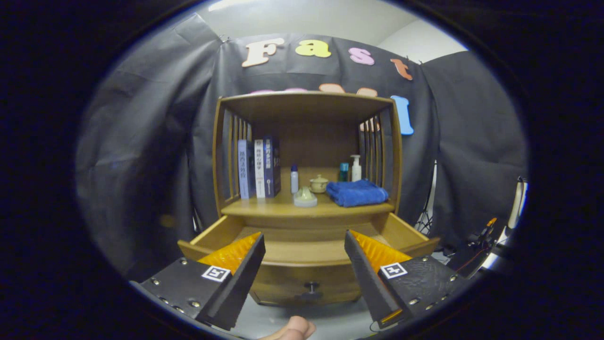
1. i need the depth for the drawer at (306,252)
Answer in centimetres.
38.4 cm
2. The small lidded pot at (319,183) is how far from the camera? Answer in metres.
0.635 m
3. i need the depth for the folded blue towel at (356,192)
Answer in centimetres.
45.1 cm
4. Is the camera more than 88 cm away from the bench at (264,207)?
Nope
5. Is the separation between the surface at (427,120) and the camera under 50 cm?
Nope
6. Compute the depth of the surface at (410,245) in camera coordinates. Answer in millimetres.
271 mm
